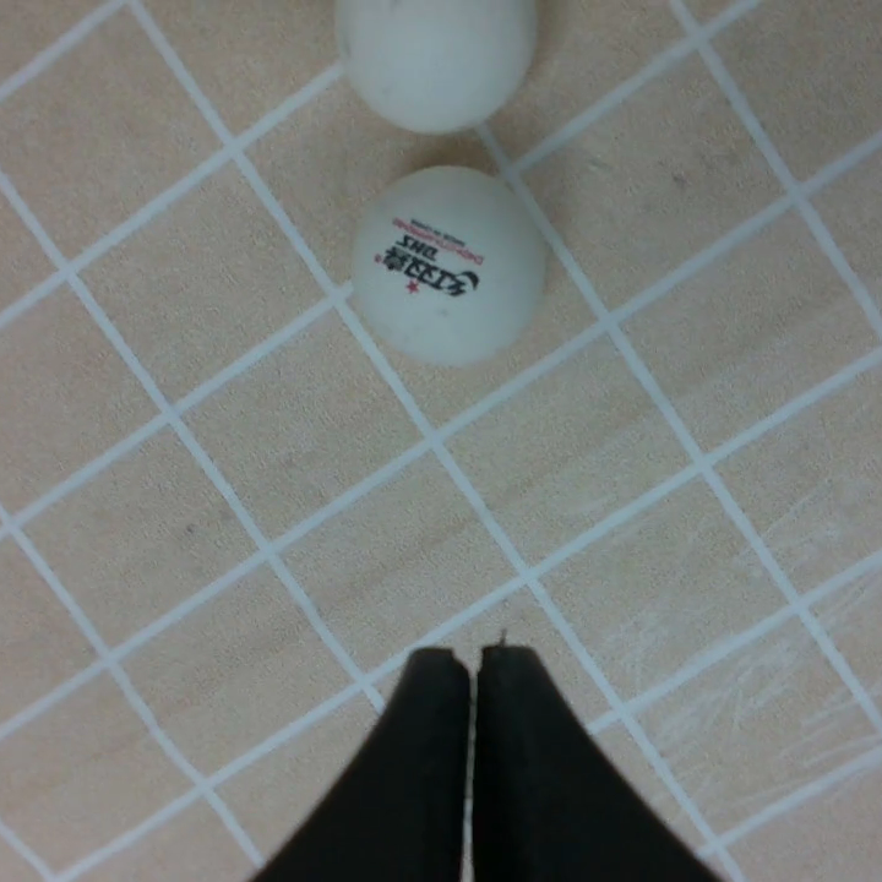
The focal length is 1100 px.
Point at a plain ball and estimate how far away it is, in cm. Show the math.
Pixel: (436, 56)
Endpoints: (346, 67), (529, 67)
Size in pixels = 529 - 346 = 183 px
Physical size ~ 3.5 cm
Distance from the camera = focal length * physical size / size in pixels = 1100 * 3.5 / 183 = 21.0 cm
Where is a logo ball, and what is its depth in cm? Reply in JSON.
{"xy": [446, 267], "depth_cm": 20.6}
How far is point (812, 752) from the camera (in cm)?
25.7
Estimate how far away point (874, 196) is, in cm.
23.6
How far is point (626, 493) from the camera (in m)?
0.250
